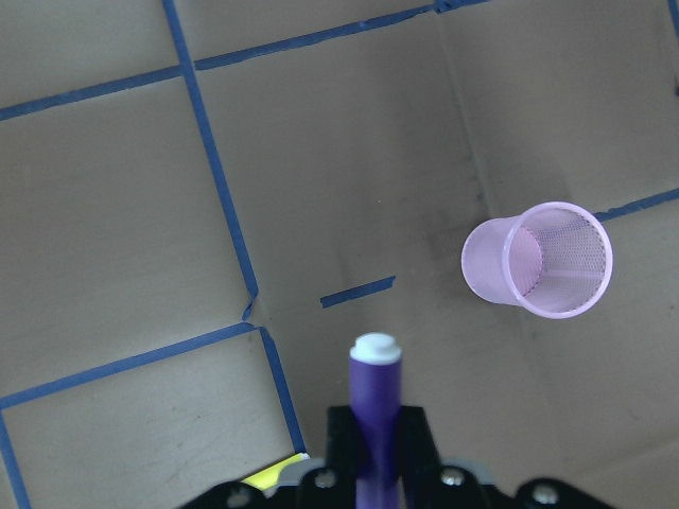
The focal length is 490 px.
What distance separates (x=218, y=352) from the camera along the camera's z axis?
17.45 inches

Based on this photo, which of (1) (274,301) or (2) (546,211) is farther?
(1) (274,301)

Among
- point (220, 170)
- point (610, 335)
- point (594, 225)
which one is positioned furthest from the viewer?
point (610, 335)

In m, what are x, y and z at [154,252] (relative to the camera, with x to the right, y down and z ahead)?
(-0.169, -0.001, 0.439)

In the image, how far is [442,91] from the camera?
472mm

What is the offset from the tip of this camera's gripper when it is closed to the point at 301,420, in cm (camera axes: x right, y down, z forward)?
(-5.0, 9.4, 29.0)

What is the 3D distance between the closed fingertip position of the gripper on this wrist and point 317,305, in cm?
29.6

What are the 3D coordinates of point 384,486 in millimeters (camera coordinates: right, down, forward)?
(12, 70, 148)

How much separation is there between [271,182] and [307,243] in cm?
6.5

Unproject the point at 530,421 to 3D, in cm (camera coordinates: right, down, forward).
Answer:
(18.1, 16.2, 47.5)

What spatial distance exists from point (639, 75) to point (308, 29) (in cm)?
33.7

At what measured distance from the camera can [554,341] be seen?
480 millimetres

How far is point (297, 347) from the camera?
1.481 feet

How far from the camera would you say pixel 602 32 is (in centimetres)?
49.3

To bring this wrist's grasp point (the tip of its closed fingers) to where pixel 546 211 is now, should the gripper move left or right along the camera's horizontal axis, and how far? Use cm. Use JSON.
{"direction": "right", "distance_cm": 14.7}

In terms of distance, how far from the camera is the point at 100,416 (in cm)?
43.1

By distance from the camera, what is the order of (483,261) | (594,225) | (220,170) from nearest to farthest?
(594,225) < (483,261) < (220,170)

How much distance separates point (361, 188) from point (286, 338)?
0.512ft

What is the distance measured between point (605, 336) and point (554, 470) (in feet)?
0.460

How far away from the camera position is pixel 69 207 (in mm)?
431

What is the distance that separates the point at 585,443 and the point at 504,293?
208mm

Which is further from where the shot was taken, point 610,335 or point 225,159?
point 610,335

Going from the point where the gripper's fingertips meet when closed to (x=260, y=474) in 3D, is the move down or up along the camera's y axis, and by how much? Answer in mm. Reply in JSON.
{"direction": "down", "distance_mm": 140}

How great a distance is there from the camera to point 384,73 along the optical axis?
1.528 feet

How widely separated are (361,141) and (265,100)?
0.315 feet

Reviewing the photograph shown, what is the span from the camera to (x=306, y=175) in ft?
1.494
